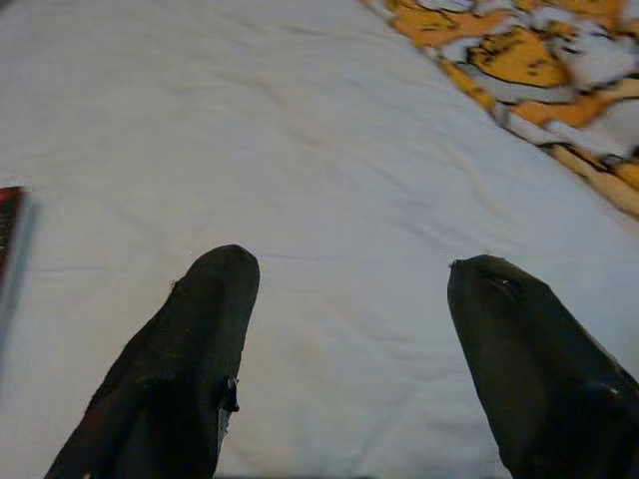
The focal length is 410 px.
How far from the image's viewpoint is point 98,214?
364mm

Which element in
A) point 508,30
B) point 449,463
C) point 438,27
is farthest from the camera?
point 438,27

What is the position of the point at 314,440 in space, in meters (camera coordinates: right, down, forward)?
(-0.006, 0.118, 0.244)

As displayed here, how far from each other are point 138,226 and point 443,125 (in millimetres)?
327

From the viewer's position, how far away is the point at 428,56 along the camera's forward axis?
1.858 feet

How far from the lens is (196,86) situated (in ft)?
1.76

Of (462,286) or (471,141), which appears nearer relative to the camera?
(462,286)

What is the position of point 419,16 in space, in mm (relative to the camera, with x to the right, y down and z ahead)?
(156, -367, 661)

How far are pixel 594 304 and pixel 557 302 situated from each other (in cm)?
27.0

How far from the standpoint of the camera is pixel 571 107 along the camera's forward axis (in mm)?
437

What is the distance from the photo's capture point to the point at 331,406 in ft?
0.83

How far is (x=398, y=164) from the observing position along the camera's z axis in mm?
402

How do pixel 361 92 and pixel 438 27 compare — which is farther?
pixel 438 27

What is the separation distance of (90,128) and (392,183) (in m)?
0.35

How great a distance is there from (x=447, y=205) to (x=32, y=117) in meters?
0.49

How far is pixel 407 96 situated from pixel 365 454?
40.1cm

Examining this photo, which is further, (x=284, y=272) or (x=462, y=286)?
(x=284, y=272)

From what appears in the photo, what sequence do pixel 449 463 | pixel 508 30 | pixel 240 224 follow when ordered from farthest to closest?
pixel 508 30 > pixel 240 224 > pixel 449 463

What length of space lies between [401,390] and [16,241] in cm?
32.2

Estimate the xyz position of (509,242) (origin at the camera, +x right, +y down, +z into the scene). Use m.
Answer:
(0.150, 0.001, 0.330)

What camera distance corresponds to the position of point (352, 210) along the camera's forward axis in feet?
1.18

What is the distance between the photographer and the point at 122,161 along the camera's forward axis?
42.0cm

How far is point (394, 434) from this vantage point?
0.813ft
